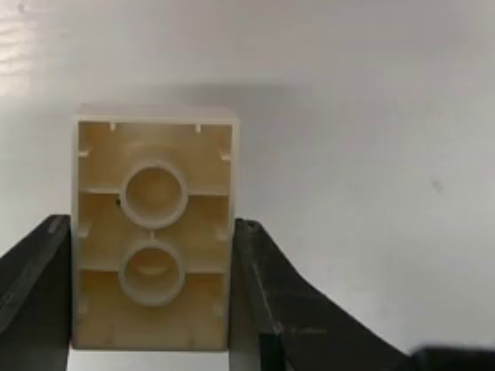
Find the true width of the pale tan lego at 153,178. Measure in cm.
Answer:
3.1 cm.
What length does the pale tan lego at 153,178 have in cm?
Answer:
4.8 cm.
